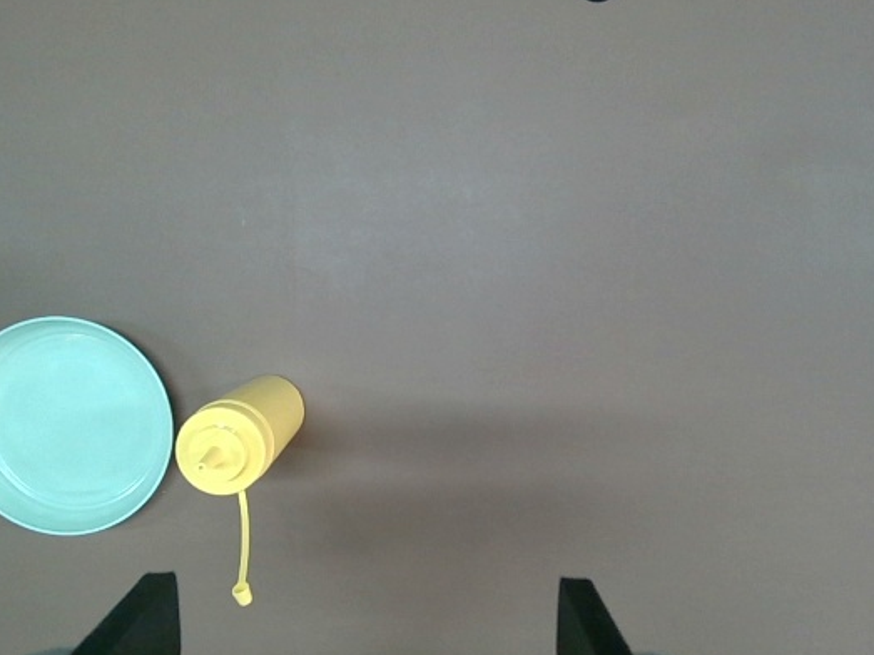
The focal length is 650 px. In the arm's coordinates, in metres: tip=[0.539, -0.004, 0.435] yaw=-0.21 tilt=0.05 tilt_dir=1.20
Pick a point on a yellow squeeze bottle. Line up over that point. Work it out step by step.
Yellow squeeze bottle: at (241, 436)
Going straight down, the gripper lands at: (396, 393)
Gap right in the image ≈ -0.102 m
Gap up in the image ≈ -0.007 m
Image right, in the arm's axes = (cos(yaw), sin(yaw)) = (cos(-0.21), sin(-0.21)) = (0.978, -0.208)
Image up, in the arm's axes = (-sin(yaw), cos(yaw)) = (0.208, 0.978)
Move = gap right × image right + gap up × image up = -0.102 × (0.978, -0.208) + (-0.007) × (0.208, 0.978) = (-0.101, 0.014) m
Goal = tip + move = (0.539, -0.004) + (-0.101, 0.014) = (0.438, 0.010) m
Distance to move = √((-0.101)² + 0.014²) = 0.102 m
Lined up already (within 0.02 m)? 0.102 ≥ 0.02, so no
